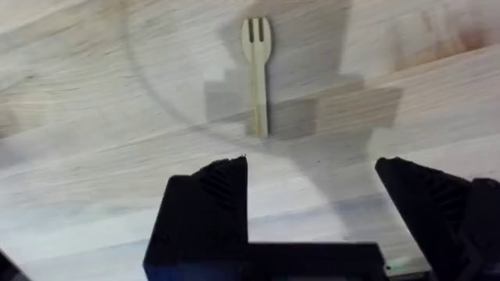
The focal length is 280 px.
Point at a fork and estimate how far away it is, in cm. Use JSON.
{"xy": [257, 74], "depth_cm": 26.7}
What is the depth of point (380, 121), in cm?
28.3
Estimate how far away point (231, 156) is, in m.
0.313
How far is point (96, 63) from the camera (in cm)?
27.2
